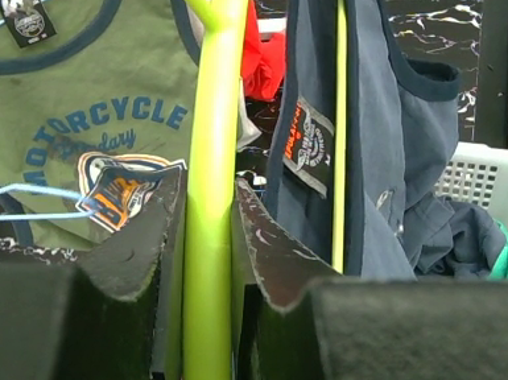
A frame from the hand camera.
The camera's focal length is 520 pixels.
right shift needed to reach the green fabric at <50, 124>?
no
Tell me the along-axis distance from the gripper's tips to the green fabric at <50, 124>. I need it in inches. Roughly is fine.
11
